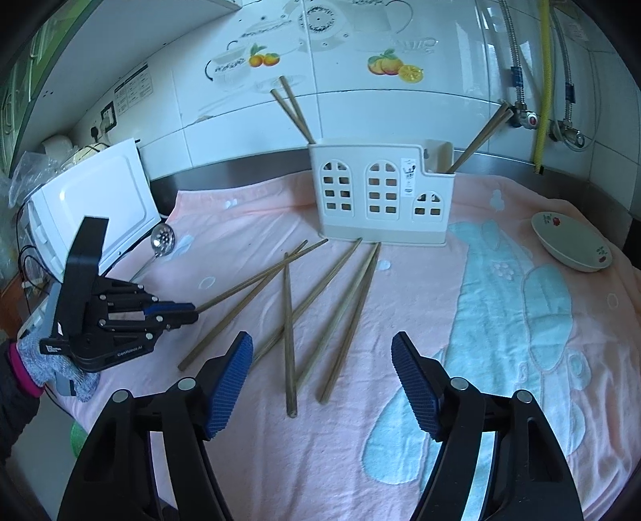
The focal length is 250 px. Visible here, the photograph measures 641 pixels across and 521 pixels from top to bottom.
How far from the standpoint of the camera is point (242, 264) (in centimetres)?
34.4

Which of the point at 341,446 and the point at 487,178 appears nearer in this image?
the point at 341,446

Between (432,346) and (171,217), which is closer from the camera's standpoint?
(432,346)

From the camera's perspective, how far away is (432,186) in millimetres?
277

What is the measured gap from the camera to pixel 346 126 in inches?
15.91

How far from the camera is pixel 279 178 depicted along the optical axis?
463 mm

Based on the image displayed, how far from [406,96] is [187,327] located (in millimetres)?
498

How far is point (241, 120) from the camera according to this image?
42.5cm

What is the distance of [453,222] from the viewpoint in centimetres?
37.7

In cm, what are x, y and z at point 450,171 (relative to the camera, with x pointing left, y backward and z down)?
(-16.7, -26.4, -12.9)

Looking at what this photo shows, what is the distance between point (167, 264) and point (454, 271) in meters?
0.45

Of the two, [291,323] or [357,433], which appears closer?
[357,433]

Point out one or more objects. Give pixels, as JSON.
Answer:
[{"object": "dish", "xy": [571, 244]}]

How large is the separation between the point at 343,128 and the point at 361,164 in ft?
0.61

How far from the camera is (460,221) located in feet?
1.24

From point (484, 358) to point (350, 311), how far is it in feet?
0.48

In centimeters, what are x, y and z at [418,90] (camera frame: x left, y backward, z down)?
(-17.9, -32.9, -32.8)

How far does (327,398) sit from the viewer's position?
17.8cm
